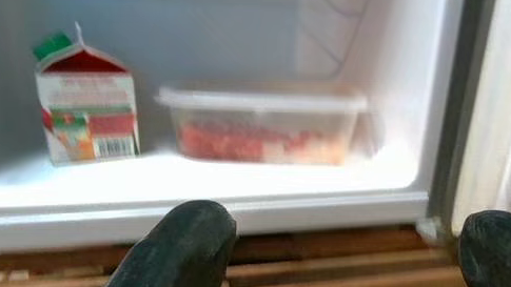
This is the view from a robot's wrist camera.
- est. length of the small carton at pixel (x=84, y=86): 9.7 cm
